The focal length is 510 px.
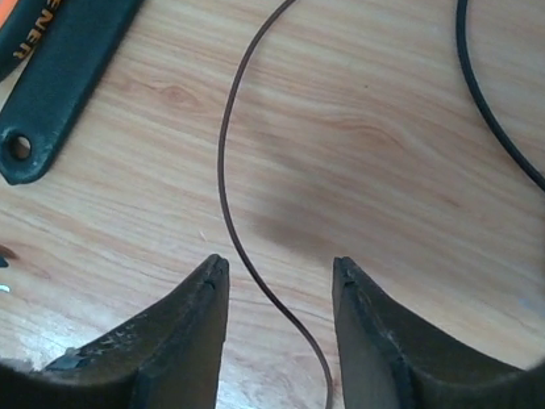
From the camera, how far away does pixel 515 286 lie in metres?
0.151

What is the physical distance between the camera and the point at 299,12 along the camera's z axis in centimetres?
15.4

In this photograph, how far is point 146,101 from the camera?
169 millimetres

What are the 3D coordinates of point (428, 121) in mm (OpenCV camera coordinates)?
(46, -24, 150)

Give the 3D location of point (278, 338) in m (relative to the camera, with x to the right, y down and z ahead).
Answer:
(0.002, 0.044, 0.170)

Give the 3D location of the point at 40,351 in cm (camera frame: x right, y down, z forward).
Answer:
(-8.7, 5.5, 19.2)

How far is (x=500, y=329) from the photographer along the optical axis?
15.3 centimetres

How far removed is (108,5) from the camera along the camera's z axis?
0.520 feet

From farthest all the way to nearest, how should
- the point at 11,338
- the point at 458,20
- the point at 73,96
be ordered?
1. the point at 11,338
2. the point at 73,96
3. the point at 458,20

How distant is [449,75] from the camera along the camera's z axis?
147 mm

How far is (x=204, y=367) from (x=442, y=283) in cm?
8.3

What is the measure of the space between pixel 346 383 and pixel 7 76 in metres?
0.151

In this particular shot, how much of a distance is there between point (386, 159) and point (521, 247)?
0.156 ft

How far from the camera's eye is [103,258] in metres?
0.180

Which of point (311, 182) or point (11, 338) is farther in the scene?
point (11, 338)

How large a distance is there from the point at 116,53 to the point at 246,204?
6.6cm

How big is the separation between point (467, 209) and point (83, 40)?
0.130m

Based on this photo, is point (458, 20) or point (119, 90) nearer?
point (458, 20)

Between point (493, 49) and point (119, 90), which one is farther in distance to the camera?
point (119, 90)

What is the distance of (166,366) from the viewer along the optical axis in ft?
0.244

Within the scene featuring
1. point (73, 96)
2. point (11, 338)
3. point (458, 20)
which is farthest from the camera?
point (11, 338)

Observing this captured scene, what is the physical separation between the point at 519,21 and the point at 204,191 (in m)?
0.106

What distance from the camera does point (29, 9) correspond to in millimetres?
157
